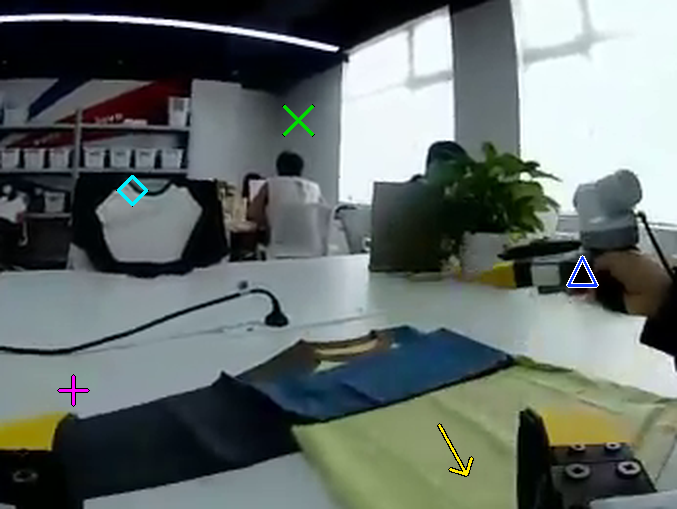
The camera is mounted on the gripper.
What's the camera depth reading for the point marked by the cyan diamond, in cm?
About 111.5 cm.

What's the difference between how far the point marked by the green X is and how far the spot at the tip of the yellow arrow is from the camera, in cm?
About 501.2 cm.

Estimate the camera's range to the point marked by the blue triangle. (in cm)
About 36.3 cm.

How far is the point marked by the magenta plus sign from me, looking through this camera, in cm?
About 35.0 cm.

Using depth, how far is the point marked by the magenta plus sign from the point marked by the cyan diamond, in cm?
About 90.3 cm.

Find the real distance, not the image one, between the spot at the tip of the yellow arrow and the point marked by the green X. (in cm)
About 541.8 cm.

